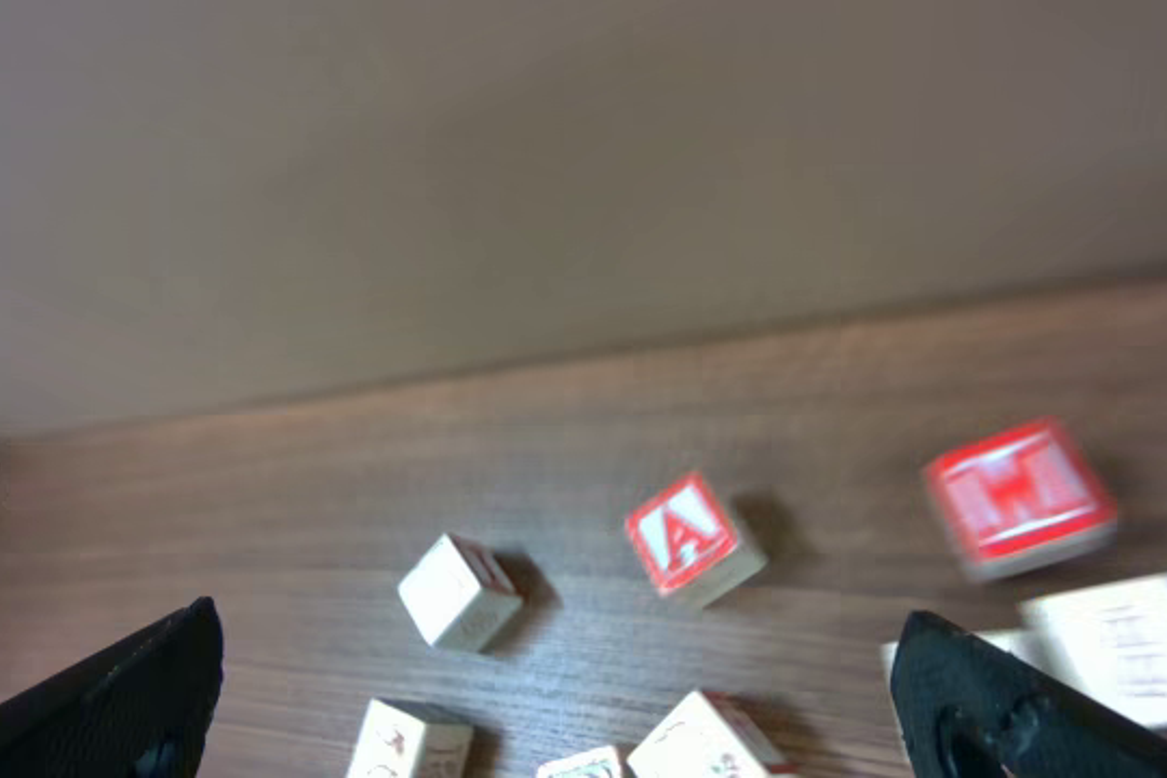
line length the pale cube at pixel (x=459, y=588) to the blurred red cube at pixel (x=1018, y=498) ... 18.4 cm
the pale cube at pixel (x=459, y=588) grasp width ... 4.2 cm
